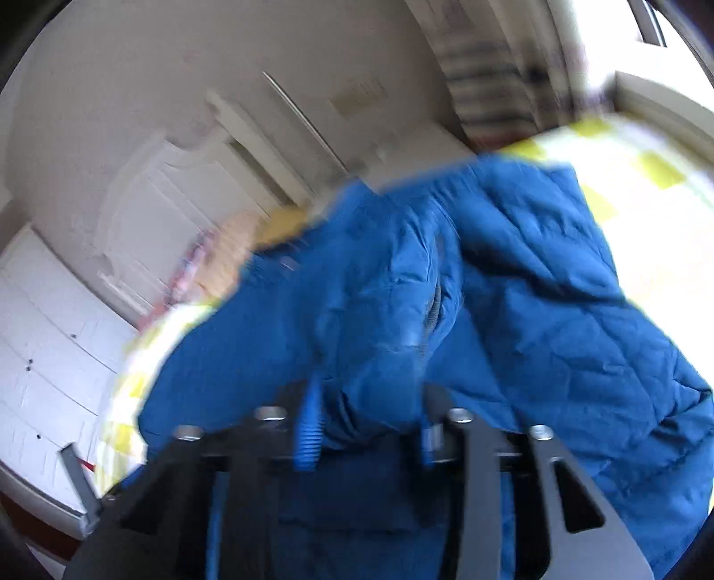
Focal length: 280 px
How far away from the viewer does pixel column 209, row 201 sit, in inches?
38.6
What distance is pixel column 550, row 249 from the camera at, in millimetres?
116
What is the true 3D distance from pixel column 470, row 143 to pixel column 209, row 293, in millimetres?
891
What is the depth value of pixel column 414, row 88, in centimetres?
70.8
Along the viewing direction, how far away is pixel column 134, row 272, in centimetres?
123.8
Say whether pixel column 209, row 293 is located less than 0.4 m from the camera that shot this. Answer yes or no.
No.
